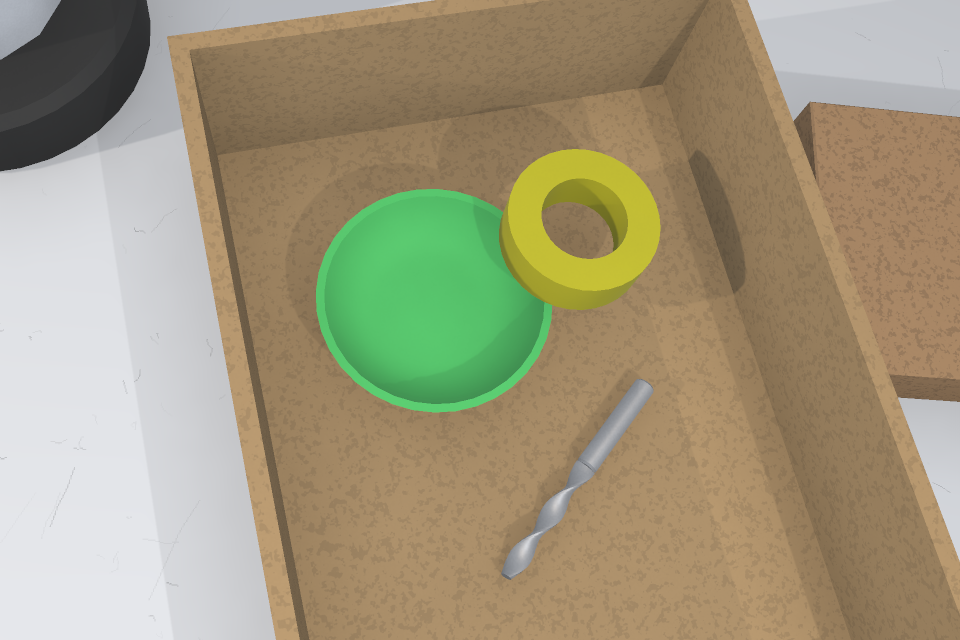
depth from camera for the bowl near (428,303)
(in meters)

0.374 m

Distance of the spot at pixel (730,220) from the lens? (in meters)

0.386 m

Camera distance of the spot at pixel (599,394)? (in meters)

0.375 m

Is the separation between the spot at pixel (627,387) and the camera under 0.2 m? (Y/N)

N

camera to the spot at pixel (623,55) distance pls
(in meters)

0.391 m

